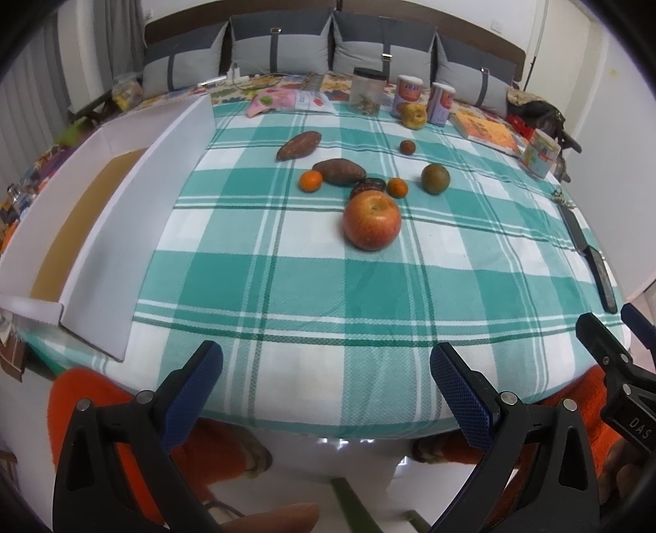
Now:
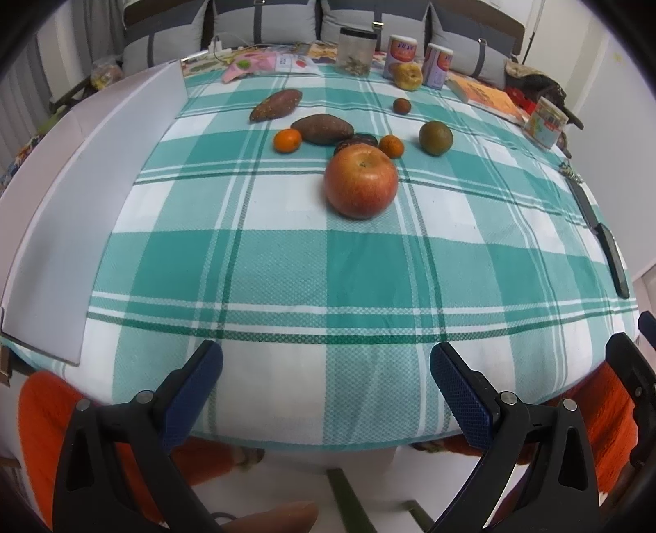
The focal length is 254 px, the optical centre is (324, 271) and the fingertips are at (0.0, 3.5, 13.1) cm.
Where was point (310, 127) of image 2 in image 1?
[330, 170]
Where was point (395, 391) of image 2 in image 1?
[397, 382]
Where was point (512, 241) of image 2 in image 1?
[497, 267]
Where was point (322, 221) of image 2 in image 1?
[340, 252]
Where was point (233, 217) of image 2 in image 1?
[269, 245]
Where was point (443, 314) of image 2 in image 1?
[435, 325]
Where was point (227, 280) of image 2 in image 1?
[266, 295]
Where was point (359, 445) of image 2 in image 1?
[369, 426]
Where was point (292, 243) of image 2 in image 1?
[316, 268]
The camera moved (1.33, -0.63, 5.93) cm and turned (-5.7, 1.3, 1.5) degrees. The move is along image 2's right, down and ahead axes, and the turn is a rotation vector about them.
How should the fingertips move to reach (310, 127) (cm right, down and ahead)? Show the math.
Same point in image 1: (330, 170)
Lens distortion: too large to triangulate
Estimated depth ~ 26.8 cm
Right of the camera ~ -1.7 cm
Down from the camera ~ -17.2 cm
From the fingertips = (right, down, depth) - fingertips = (-1.7, -17.2, 26.8) - (0.0, 3.5, 13.1) = (-1.7, -20.7, 13.7) cm
If I closed now, would that point be between the fingertips? no
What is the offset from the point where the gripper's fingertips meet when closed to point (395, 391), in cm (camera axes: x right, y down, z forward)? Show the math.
Same point in image 1: (397, 382)
Lens distortion: noticeable, but triangulation still works here
Without the rotation = (397, 382) rotated by (5.7, -1.3, -1.5) degrees = (391, 351)
Shift in y = 351 - 391 = -40 px
Pixels from centre = 351 - 271 = 80 px
Depth = (focal length * move down - pixels from centre * move ahead) / shift = (254 * (-0.63) - 80 * 5.93) / (-40) = (-160.02 - 474.4) / (-40) = -634.42 / (-40) = 15.9 cm
Right of the camera ~ 5.0 cm
Down from the camera ~ 8.5 cm
From the fingertips = (right, down, depth) - fingertips = (5.0, 8.5, 15.9) - (0.0, 3.5, 13.1) = (5.0, 5.0, 2.8) cm
If I closed now, would that point be between the fingertips? no
